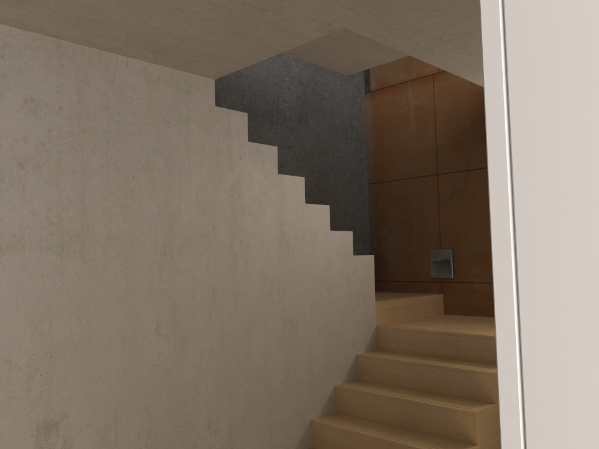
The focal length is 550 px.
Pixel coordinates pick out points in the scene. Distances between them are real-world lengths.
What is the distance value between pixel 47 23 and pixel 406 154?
356 cm

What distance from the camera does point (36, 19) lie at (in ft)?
7.88

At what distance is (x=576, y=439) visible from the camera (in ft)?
1.42

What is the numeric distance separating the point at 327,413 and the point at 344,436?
346 mm

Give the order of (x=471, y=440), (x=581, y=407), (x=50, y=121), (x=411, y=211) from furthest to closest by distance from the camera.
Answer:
(x=411, y=211), (x=471, y=440), (x=50, y=121), (x=581, y=407)

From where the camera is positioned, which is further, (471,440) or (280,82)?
(280,82)

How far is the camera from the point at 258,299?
3427mm

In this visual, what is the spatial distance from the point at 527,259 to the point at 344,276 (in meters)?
3.58

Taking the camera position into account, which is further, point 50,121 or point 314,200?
point 314,200

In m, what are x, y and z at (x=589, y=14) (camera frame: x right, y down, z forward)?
(0.23, -0.16, 0.43)

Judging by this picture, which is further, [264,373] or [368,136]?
[368,136]

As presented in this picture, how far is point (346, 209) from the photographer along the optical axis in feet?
17.5

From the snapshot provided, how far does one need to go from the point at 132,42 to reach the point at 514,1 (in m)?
2.53

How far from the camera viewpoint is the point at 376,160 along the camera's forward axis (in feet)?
18.1

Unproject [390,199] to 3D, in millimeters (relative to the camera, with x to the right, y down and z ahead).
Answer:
(884, -241, 5403)

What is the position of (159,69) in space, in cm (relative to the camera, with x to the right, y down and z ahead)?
(-77, -85, 301)

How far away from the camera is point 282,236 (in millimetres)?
3607

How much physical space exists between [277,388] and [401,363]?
88 cm

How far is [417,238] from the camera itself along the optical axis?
518 centimetres

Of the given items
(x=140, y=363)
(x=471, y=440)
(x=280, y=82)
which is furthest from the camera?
(x=280, y=82)

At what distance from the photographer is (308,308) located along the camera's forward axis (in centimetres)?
374

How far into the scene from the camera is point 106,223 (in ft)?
9.01

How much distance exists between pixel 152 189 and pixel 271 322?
3.77 feet
